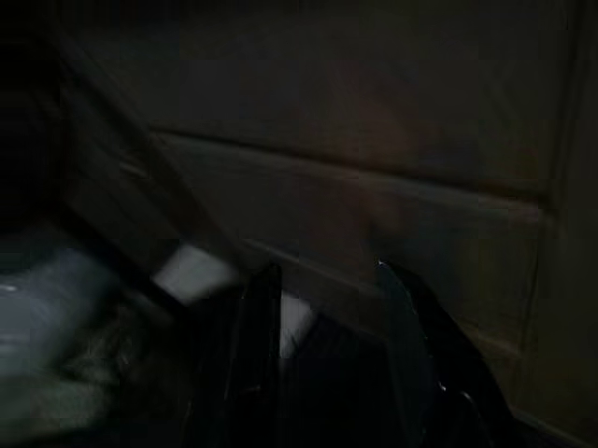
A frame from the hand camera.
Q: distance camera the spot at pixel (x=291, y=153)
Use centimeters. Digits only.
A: 35.2
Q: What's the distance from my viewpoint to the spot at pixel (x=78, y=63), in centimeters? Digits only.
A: 46.5
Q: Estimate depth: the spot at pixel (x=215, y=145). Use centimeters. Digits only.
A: 43.6
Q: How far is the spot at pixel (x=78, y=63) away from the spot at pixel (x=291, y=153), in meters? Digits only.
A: 0.319
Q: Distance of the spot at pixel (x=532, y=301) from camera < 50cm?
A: yes
